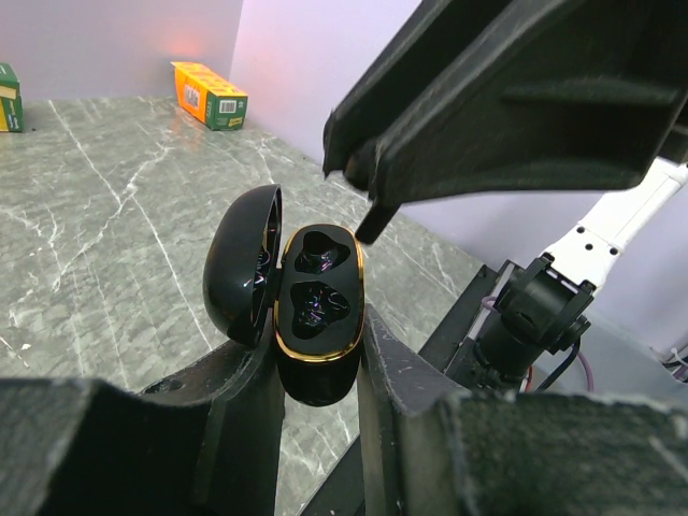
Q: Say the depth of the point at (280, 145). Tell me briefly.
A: Approximately 842 millimetres.
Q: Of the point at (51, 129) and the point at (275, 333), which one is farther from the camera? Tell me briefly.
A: Farther: the point at (51, 129)
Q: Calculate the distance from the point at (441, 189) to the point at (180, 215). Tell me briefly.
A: The distance is about 516 millimetres.
